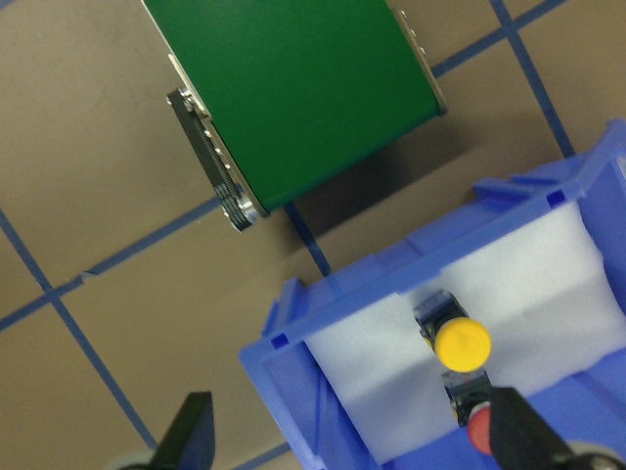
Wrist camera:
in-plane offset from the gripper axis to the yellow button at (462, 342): Right: 0.088 m, down: 0.032 m.
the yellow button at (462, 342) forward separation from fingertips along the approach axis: 0.148 m.
